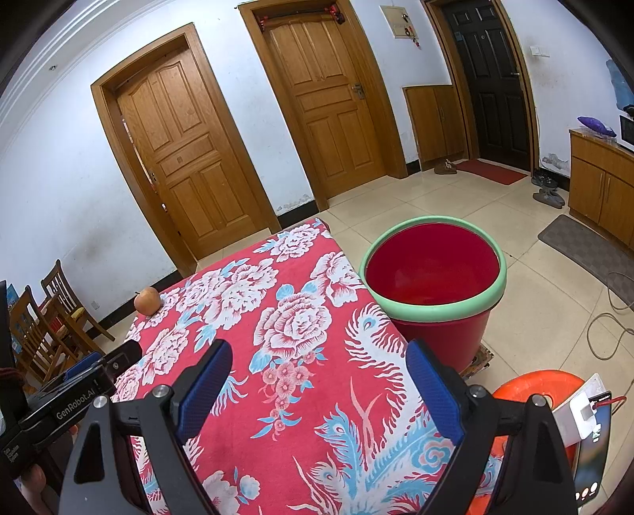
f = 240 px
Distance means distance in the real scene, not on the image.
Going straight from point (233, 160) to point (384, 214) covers one hundred thirty centimetres.
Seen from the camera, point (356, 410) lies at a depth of twenty centimetres.
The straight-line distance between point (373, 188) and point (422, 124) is eighty-seven centimetres.
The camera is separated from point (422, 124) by one hundred eighty-nine centimetres.
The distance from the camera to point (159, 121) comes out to one hundred forty-two centimetres.
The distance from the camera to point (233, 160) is one hundred seventy-nine centimetres.
